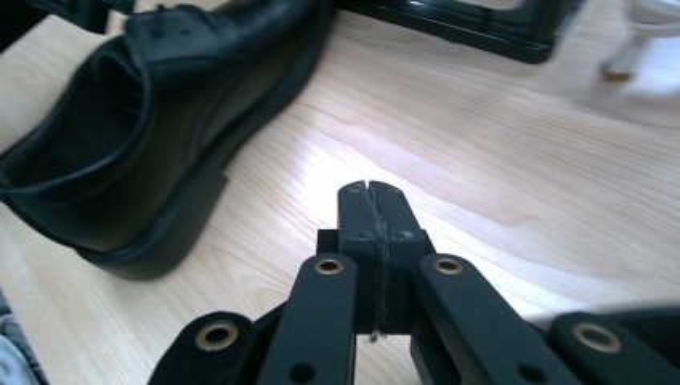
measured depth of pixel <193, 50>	20.0 cm
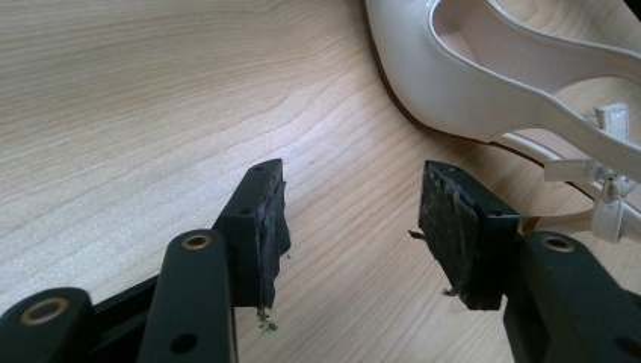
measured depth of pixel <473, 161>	19.7 cm
